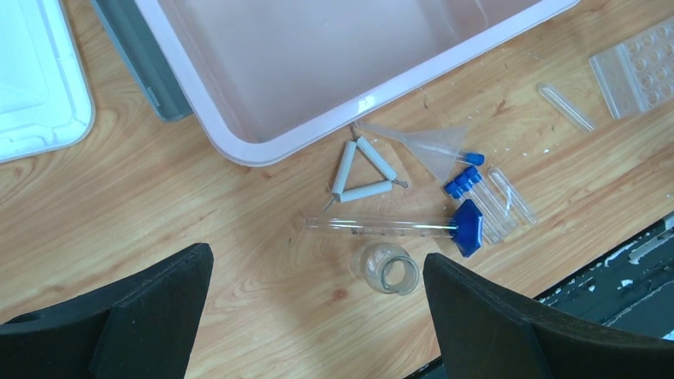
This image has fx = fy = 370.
After rotating the image 180 degrees, would the white lid at <13, 53> be shown higher than the funnel at <435, 145>?

no

Sliding the white lid at <13, 53> away from the funnel at <435, 145>? Push it right or left, as the camera sees it?

left

If you're looking at the white lid at <13, 53> in the image and want to look at the funnel at <435, 145> next, which way do you shift your gaze, left or right?

right

